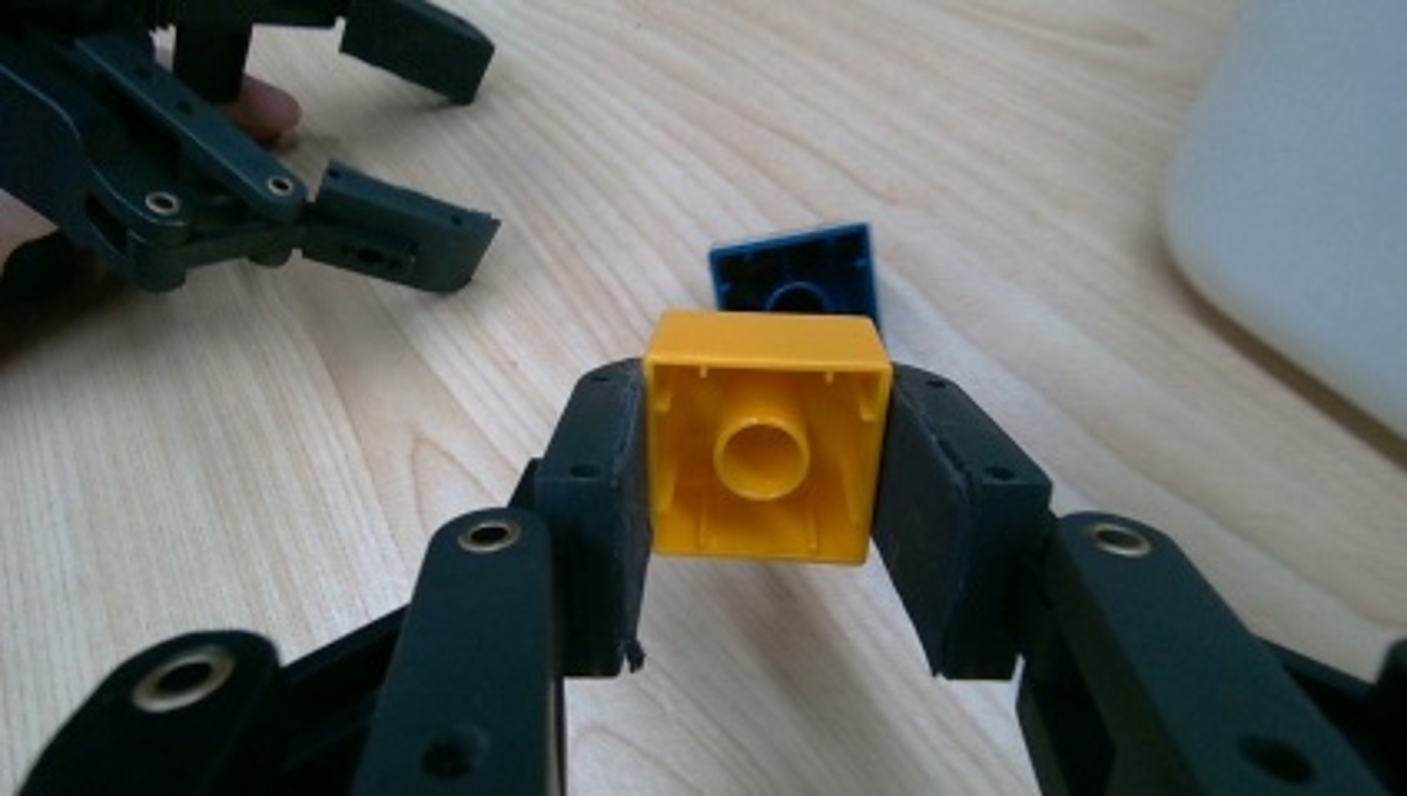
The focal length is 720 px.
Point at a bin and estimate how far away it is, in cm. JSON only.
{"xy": [1312, 217], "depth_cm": 11.6}
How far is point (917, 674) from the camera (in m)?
0.123
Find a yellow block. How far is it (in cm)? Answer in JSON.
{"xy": [764, 436], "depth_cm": 10.2}
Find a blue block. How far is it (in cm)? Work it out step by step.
Position in the image: (801, 273)
Opposite edges: (715, 288), (874, 272)
Size in the image = √((874 - 715)² + (288 - 272)²) = 160 px
True size ≈ 3.1 cm
Distance = focal length × true size / size in the image = 720 × 3.1 / 160 = 13.9 cm
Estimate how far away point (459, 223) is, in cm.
16.9
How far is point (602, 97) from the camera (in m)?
0.223
